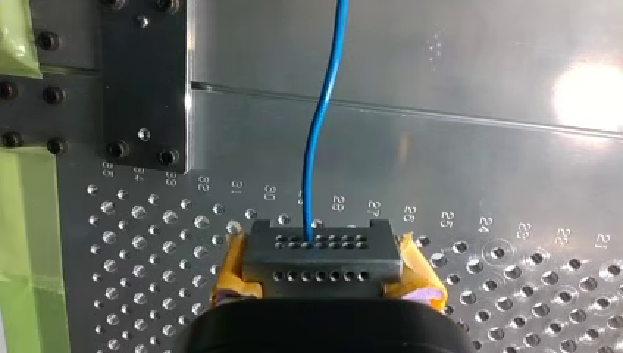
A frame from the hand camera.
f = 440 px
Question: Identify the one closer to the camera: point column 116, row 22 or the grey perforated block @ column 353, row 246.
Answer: the grey perforated block @ column 353, row 246

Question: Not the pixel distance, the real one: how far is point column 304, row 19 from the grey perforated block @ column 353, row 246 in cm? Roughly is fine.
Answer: 15cm

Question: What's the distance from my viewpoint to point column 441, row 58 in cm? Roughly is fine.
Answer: 22cm

